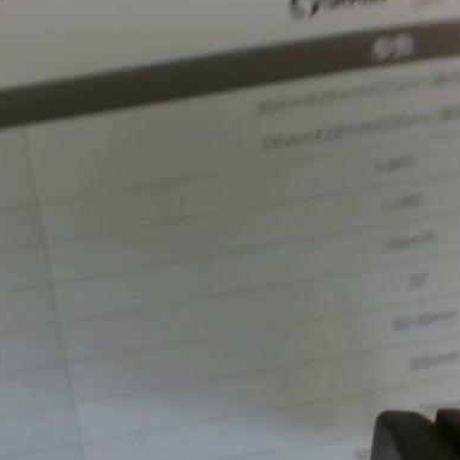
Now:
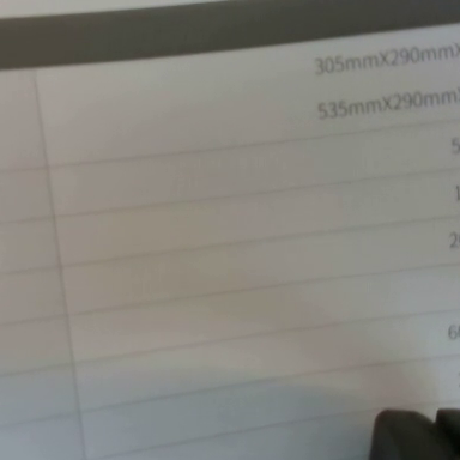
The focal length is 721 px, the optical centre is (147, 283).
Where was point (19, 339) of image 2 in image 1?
[21, 341]
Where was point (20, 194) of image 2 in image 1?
[17, 226]
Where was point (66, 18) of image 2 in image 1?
[47, 87]
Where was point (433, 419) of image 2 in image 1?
on the gripper
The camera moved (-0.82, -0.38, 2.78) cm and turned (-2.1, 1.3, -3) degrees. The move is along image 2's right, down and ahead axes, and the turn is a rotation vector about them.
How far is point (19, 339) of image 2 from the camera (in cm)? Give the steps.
In image 1: (21, 341)
Lens distortion: small
With the camera's turn undone = (21, 341) rotated by (2.1, -1.3, 3) degrees = (2, 308)
Shift in y = 308 - 339 = -31 px
Pixels from centre = 308 - 283 = 25 px
Depth = (focal length * move down - pixels from centre * move ahead) / shift = (721 * (-0.38) - 25 * 2.78) / (-31) = (-273.98 - 69.5) / (-31) = -343.48 / (-31) = 11.1 cm
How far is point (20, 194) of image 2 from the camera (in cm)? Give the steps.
In image 1: (17, 226)
Lens distortion: small
With the camera's turn undone = (17, 226) rotated by (2.1, -1.3, 3) degrees = (3, 192)
Shift in x = 3 - 20 = -17 px
Pixels from centre = 3 - 147 = -144 px
Depth = (focal length * move right - pixels from centre * move ahead) / shift = (721 * (-0.82) - (-144) * 2.78) / (-17) = (-591.22 - (-400.32)) / (-17) = -190.9 / (-17) = 11.2 cm
